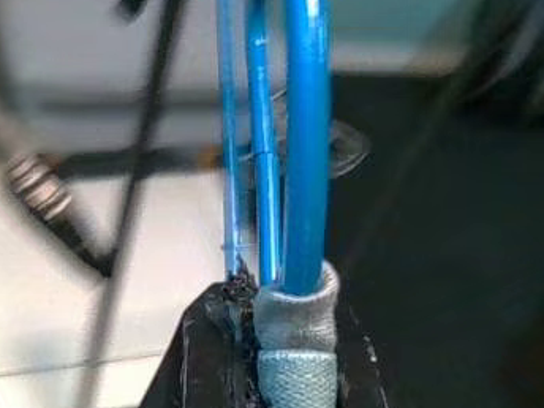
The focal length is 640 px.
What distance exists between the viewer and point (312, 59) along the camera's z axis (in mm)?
68

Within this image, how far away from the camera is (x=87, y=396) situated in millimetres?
810

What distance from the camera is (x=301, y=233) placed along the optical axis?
0.074 metres

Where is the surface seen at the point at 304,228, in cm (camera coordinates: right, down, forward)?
(0.4, 0.3, 7.4)

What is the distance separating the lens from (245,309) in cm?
8.5

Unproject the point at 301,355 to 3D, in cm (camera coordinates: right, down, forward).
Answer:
(0.3, 1.8, 7.6)

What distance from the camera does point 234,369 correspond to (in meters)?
0.078

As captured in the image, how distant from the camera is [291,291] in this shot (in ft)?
0.251

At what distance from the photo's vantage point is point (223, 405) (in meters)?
0.073

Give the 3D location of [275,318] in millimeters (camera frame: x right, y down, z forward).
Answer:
(0, 14, 77)

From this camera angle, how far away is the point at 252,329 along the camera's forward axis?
83 mm

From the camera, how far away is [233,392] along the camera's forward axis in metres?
0.075
